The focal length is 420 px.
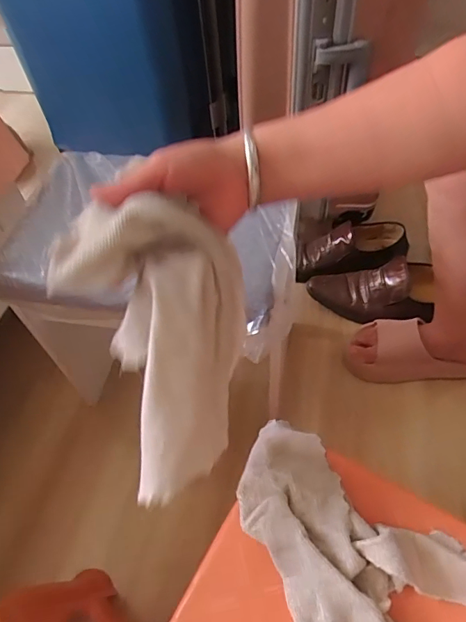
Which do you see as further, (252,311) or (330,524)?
(252,311)

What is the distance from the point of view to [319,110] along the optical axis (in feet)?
0.97

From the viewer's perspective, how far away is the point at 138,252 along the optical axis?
0.27 metres

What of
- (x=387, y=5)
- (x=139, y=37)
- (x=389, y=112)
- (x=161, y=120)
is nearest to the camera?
(x=389, y=112)

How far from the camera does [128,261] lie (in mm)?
269

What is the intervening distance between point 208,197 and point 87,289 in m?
0.11

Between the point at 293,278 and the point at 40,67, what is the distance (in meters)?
0.96

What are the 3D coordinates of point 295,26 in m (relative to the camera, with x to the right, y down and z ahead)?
(0.087, -0.396, 0.589)

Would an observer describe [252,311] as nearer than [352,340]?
Yes

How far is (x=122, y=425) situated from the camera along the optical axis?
72.4 cm

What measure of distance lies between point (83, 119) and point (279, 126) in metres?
1.05

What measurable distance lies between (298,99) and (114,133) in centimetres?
76.4

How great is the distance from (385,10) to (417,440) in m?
0.62

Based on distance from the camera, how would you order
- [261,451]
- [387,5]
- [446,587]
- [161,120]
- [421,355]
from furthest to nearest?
[161,120] > [421,355] > [387,5] > [261,451] > [446,587]

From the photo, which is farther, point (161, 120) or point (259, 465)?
point (161, 120)

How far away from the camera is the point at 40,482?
70.9 centimetres

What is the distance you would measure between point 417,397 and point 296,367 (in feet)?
0.67

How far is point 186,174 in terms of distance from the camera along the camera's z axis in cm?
29.4

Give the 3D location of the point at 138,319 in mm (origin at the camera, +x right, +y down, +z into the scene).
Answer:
(-65, 6, 292)

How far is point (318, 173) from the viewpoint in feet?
0.97

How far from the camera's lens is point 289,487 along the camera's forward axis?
0.36 metres

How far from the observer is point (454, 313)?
2.097 feet

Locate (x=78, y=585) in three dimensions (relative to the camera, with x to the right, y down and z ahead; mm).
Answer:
(-185, 330, 509)
